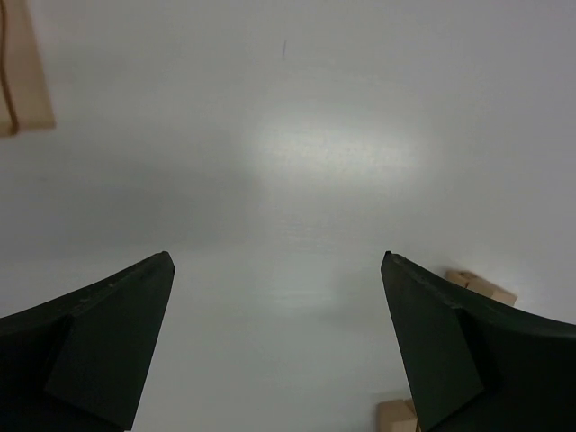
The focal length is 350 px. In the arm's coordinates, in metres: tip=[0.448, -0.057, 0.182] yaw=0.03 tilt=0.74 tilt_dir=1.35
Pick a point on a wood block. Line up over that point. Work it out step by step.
Wood block: at (397, 418)
Going straight down, the gripper lands at: (240, 209)
Error right in the picture ≈ 0.161 m
Error up in the picture ≈ -0.233 m
Picture right, in the arm's axes = (cos(yaw), sin(yaw)) = (cos(0.03), sin(0.03)) = (1.000, 0.030)
Picture up, in the arm's axes = (-sin(yaw), cos(yaw)) = (-0.030, 1.000)
Move = error right × picture right + error up × picture up = 0.161 × (1.000, 0.030) + (-0.233) × (-0.030, 1.000) = (0.168, -0.228) m
New position = tip + move = (0.448, -0.057) + (0.168, -0.228) = (0.616, -0.285) m
Length of the move = √(0.168² + (-0.228)²) = 0.283 m
Lined up before the move (within 0.02 m)? 0.283 ≥ 0.02, so no
